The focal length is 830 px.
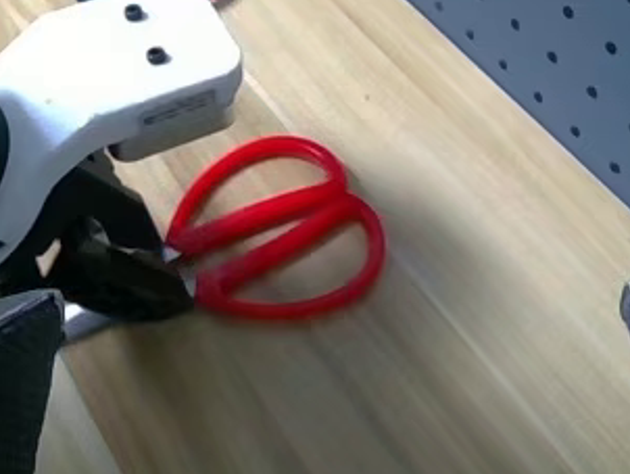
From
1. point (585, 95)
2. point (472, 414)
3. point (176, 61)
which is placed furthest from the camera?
point (585, 95)

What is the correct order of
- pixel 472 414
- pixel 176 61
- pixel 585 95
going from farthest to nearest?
pixel 585 95
pixel 472 414
pixel 176 61

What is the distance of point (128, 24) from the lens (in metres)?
0.248

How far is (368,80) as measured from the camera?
1.294 ft

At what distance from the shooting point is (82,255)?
10.91 inches

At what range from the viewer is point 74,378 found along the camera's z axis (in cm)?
31.1

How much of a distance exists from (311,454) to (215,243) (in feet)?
0.337

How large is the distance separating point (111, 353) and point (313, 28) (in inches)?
7.76

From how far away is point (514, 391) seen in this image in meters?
0.309

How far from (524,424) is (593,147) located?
160 mm

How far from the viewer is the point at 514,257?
33.9 centimetres

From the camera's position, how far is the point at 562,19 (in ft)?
1.216

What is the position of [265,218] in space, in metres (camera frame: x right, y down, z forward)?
(-0.022, -0.008, 0.353)

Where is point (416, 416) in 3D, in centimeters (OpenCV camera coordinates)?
(3.7, 6.6, 30.4)

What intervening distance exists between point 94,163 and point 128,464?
110 millimetres

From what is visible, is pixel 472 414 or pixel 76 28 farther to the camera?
pixel 472 414

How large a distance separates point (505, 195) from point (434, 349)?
3.12 inches

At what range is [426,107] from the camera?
0.384 metres

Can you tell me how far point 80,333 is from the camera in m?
0.324

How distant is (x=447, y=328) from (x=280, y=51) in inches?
6.63

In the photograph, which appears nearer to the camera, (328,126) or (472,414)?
(472,414)

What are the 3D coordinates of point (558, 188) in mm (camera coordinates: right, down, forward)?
(103, -21, 356)

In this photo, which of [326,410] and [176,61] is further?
[326,410]
